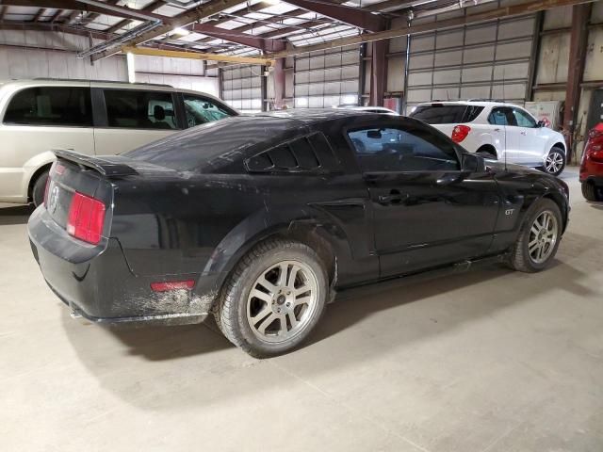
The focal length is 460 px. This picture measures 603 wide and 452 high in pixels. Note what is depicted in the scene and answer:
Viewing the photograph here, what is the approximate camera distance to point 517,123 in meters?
9.15

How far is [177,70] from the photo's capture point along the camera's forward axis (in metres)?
26.5

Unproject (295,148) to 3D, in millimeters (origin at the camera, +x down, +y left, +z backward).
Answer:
(-443, 35, -2645)

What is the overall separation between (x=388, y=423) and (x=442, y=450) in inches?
9.9

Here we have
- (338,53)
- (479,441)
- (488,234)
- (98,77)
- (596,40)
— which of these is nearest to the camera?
(479,441)

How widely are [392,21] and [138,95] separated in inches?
538

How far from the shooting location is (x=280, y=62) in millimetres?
22484

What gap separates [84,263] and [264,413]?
3.47ft

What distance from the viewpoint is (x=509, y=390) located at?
7.54ft

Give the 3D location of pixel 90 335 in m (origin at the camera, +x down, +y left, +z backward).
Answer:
(0.65, 1.25, -2.75)

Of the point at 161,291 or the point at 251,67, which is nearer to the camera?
the point at 161,291

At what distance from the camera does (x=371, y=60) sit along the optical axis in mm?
18203

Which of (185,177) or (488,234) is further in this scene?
(488,234)

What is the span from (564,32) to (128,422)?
1521 cm

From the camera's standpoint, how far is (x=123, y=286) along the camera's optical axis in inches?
83.8

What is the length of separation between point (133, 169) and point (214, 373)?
43.7 inches

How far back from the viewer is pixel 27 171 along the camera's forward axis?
17.4 ft

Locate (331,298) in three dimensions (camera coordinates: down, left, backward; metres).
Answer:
(0.44, -0.18, -2.78)

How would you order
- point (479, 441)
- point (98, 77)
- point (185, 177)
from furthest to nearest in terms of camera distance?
point (98, 77) → point (185, 177) → point (479, 441)

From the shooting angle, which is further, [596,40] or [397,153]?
[596,40]

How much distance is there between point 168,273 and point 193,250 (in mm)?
158

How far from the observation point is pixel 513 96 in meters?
14.4

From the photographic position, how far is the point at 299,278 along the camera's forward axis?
267 cm
